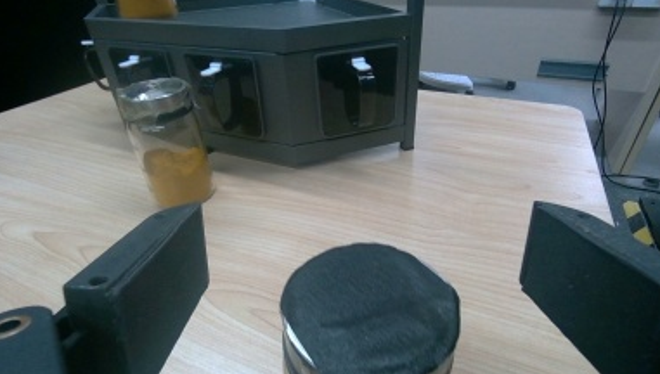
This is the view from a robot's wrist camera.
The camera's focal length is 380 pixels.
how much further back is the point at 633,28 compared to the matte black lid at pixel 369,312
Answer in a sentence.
The point at 633,28 is 120.1 centimetres farther back.
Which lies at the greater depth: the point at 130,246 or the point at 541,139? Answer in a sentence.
I think the point at 541,139.
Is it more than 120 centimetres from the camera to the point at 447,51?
Yep.
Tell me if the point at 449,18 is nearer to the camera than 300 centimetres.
Yep.
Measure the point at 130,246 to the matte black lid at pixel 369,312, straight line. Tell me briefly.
Estimated: 8.3 centimetres.
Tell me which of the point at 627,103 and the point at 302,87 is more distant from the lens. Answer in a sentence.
The more distant is the point at 627,103.
